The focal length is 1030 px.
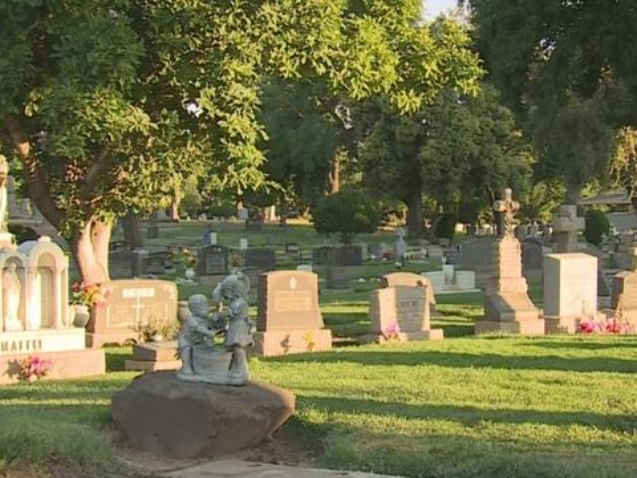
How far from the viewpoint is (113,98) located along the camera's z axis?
1409 cm

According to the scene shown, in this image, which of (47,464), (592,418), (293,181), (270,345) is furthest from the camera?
(293,181)

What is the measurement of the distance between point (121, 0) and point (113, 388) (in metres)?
5.08

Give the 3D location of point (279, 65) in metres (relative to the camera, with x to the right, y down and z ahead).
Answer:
(-0.62, -2.75, 16.26)

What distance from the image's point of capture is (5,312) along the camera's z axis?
539 inches

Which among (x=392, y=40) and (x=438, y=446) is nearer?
(x=438, y=446)

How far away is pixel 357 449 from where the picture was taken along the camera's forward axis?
7865mm

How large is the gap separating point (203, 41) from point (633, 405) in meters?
8.90

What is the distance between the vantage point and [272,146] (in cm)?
6162

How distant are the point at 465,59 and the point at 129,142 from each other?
650 cm

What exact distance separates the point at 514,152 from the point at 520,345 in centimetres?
3920

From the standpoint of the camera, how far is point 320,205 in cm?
4291

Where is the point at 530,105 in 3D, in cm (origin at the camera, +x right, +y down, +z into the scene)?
(908, -572, 4418)

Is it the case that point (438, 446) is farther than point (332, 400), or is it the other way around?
point (332, 400)

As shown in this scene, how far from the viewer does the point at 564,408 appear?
9.62m

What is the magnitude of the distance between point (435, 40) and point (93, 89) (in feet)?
26.4

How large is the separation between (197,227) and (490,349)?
56.3 metres

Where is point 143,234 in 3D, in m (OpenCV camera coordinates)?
(-10.20, -0.27, 59.79)

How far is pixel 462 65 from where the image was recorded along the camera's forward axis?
1914 centimetres

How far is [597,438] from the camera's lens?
8.33 meters

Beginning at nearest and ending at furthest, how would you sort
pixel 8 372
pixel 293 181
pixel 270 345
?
pixel 8 372, pixel 270 345, pixel 293 181

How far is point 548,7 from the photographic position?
33433mm
